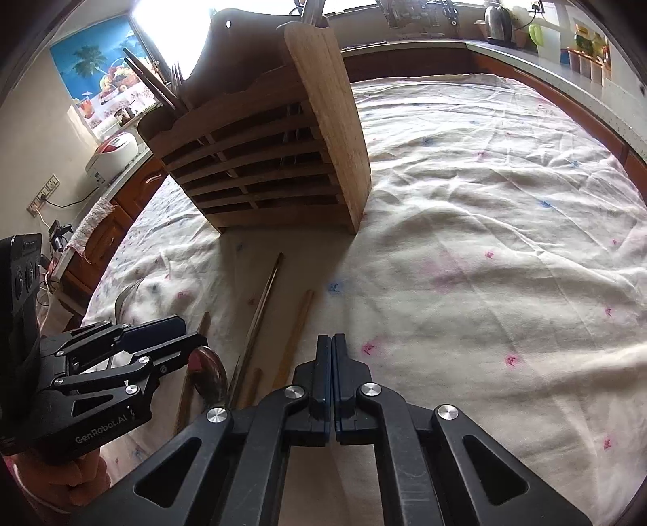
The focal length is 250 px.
depth of the point at (x=445, y=240)
[A] 3 cm [B] 14 cm [C] 7 cm [D] 2 cm
[B] 14 cm
Distance of the point at (x=220, y=100) from the lens?
[A] 6 cm [B] 30 cm [C] 10 cm [D] 17 cm
[C] 10 cm
Measured from the camera, is the point at (x=491, y=93) farther than the point at (x=301, y=184)?
[A] Yes [B] No
[A] Yes
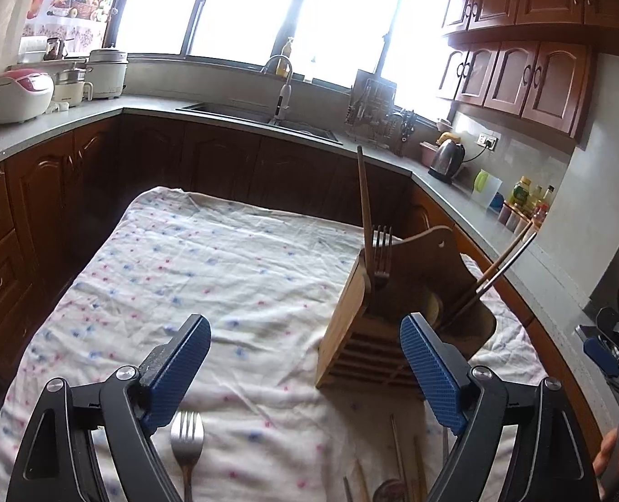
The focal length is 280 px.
depth of the point at (x=249, y=167)
[A] 930 cm [B] 470 cm [C] 120 cm [D] 237 cm
[C] 120 cm
Distance of the point at (x=482, y=90) from the lens?
[A] 61 cm [B] 35 cm [C] 20 cm [D] 107 cm
[D] 107 cm
Measured from the camera, is the point at (x=344, y=61) farther than the point at (x=480, y=51)?
[A] No [B] Yes
[B] Yes
